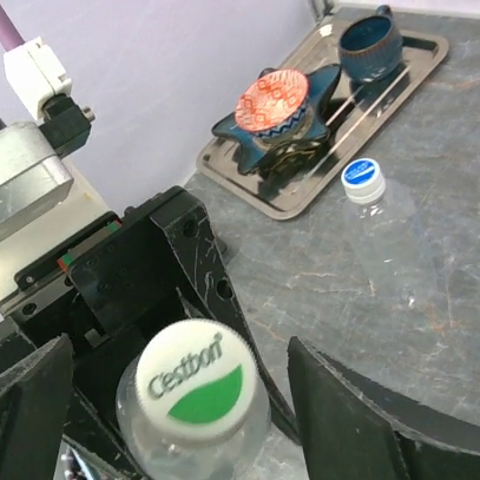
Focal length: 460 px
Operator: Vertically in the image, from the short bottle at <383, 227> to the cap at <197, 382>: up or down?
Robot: down
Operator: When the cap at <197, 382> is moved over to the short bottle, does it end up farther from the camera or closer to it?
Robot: farther
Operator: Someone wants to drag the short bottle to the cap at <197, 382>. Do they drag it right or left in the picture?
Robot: left
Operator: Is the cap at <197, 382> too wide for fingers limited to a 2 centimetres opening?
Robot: yes
